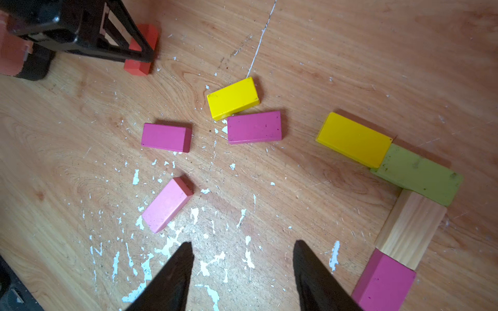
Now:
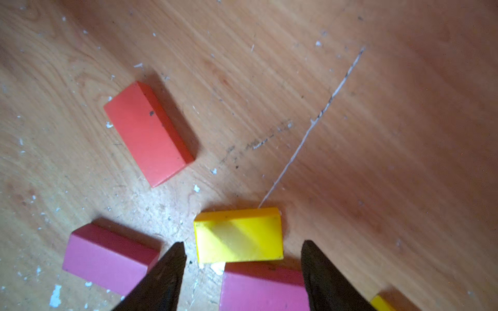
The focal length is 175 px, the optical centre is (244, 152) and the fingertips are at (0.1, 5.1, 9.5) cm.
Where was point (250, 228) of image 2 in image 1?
[236, 89]
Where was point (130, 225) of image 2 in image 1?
[174, 119]
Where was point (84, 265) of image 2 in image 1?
[152, 136]
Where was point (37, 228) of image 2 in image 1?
[124, 138]
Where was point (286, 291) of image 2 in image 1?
[265, 117]
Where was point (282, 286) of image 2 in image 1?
[262, 114]
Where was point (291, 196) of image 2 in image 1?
[260, 73]
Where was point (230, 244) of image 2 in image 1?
[228, 100]
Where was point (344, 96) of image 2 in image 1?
[276, 12]
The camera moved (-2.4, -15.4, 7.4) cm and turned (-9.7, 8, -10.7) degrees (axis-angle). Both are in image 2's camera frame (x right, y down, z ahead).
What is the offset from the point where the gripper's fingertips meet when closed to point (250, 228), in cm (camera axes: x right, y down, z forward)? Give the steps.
In image 1: (236, 89)
Lens distortion: small, but non-square pixels can throw off triangulation
Depth by eye ≈ 11.6 cm
Right of the camera ≈ 0.4 cm
Down from the camera ≈ 4.7 cm
From the fingertips = (right, down, depth) − fingertips = (0.4, 4.7, 11.6) − (0.1, 5.1, 9.5) = (0.3, -0.4, 2.1) cm
Between the fingers? no
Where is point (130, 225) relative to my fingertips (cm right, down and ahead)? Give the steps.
In image 1: (174, 119)
Lens distortion: small
Without the rotation = (174, 119) rotated by (9.7, -8, 10.7) degrees = (150, 67)
Disparity in y = 67 − 225 = -158 px
Pixels from centre = 67 − 152 = -85 px
Depth = (focal length × move down − pixels from centre × move ahead) ÷ disparity = (175 × (-15.4) − (-85) × 7.4) ÷ (-158) = (-2695 − (-629)) ÷ (-158) = -2066 ÷ (-158) = 13.1 cm
Right of the camera ≈ -8.5 cm
Down from the camera ≈ 5.1 cm
From the fingertips = (right, down, depth) − fingertips = (-8.5, 5.1, 13.1) − (0.1, 5.1, 9.5) = (-8.6, 0.0, 3.6) cm
Between the fingers? no
